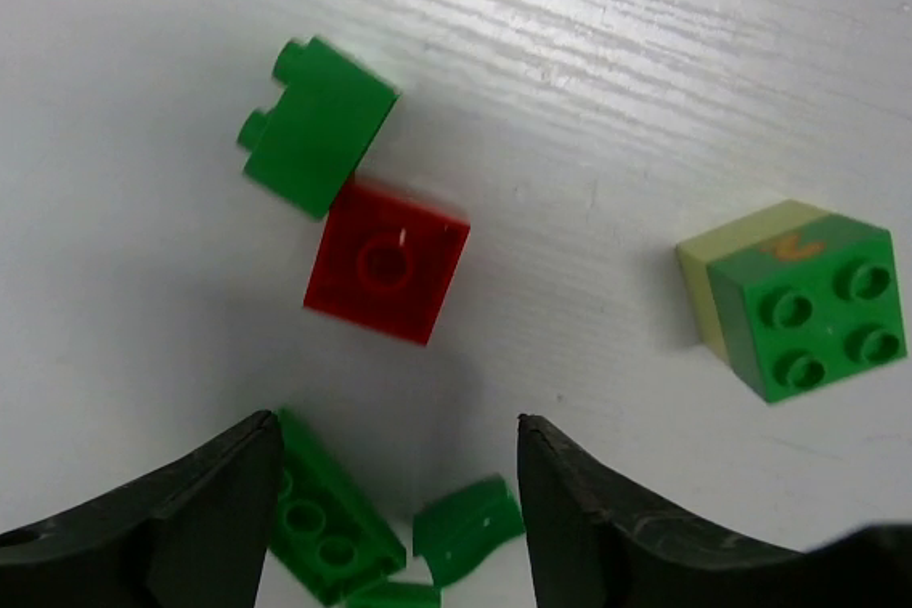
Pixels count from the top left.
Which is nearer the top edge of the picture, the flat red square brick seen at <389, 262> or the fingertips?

the flat red square brick seen at <389, 262>

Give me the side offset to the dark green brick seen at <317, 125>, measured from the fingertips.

left by 1.6 cm

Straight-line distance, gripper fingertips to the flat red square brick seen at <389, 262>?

3.9 cm

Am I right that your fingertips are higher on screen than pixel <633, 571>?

yes

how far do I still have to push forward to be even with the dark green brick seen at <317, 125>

3.6 cm

